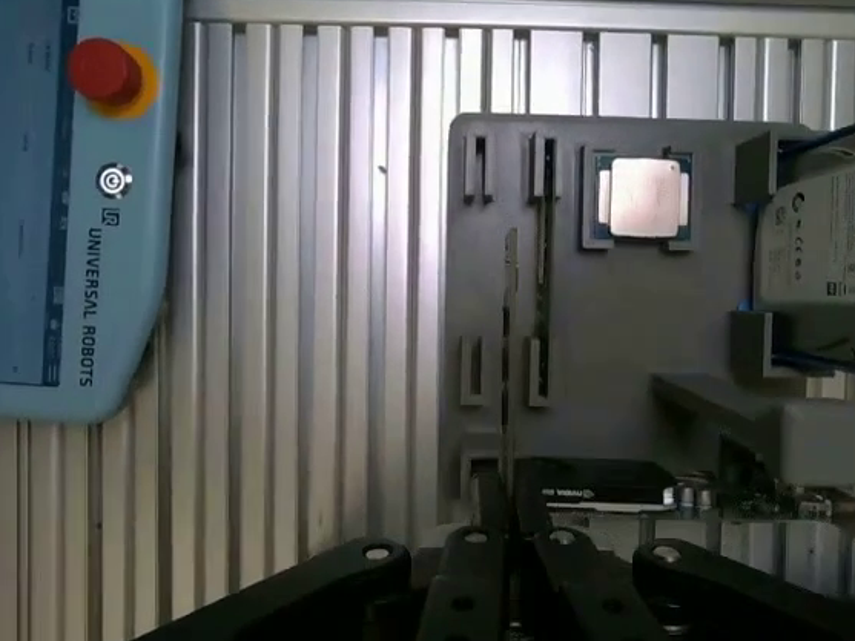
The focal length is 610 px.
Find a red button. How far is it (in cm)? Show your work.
Location: (103, 72)
Endpoints: (105, 39), (105, 103)
Size in the image = 103 - 39 = 64 px
True size: about 2.9 cm
Depth = focal length * true size / size in the image = 610 * 2.9 / 64 = 27.6 cm
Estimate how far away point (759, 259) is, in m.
0.328
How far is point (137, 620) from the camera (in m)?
0.345
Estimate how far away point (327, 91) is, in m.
0.341
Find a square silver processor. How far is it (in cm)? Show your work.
Location: (642, 192)
Endpoints: (599, 198), (688, 198)
Size in the image = 688 - 599 = 89 px
True size: about 4.9 cm
Depth = focal length * true size / size in the image = 610 * 4.9 / 89 = 33.6 cm
